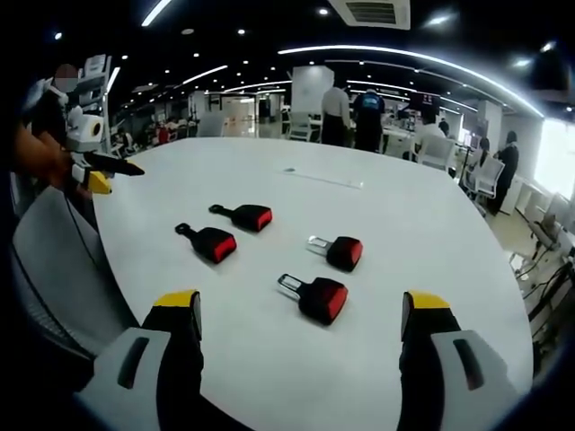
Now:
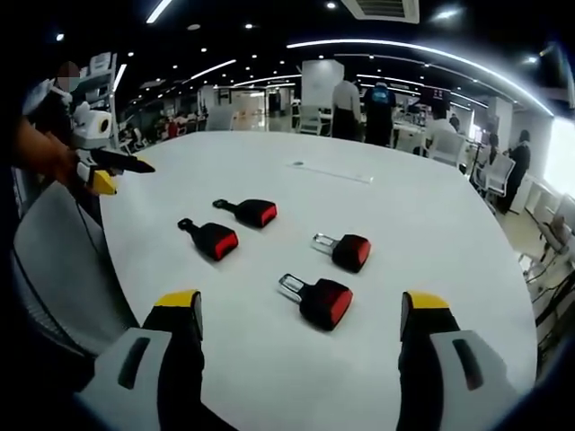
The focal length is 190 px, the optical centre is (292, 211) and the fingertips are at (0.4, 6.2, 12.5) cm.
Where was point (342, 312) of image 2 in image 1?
[339, 307]
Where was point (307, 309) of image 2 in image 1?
[306, 306]
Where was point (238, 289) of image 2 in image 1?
[238, 290]
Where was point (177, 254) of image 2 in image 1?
[175, 257]
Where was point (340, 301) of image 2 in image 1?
[337, 298]
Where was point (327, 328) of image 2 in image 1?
[326, 322]
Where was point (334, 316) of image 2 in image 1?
[332, 311]
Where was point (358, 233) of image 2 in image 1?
[350, 235]
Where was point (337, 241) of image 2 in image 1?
[331, 243]
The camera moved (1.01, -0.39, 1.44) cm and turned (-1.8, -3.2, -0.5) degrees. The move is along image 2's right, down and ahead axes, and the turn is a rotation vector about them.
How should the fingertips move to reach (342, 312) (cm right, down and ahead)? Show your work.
Match in image 1: (339, 307)
Lens distortion: too large to triangulate
Depth by eye ≈ 18.9 cm
Right of the camera ≈ 5.7 cm
Down from the camera ≈ 11.4 cm
From the fingertips = (right, down, depth) − fingertips = (5.7, 11.4, 18.9) − (0.4, 6.2, 12.5) = (5.3, 5.2, 6.4) cm
Would closing now pinch that exact spot? no
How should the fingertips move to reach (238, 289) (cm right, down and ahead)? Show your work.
Match in image 1: (238, 290)
Lens distortion: small
With the camera's turn undone = (238, 290) rotated by (1.8, 3.2, 0.5) degrees = (249, 282)
Parallax in x = 249 − 238 = 11 px
Pixels from centre = 249 − 292 = -43 px
Depth = (focal length × move right − pixels from centre × move ahead) ÷ parallax = (190 × 1.01 − (-43) × 1.44) ÷ 11 = (191.9 − (-61.92)) ÷ 11 = 253.82 ÷ 11 = 23.1 cm
Right of the camera ≈ -7.3 cm
Down from the camera ≈ 10.4 cm
From the fingertips = (right, down, depth) − fingertips = (-7.3, 10.4, 23.1) − (0.4, 6.2, 12.5) = (-7.7, 4.2, 10.6) cm
Would closing now pinch that exact spot? no
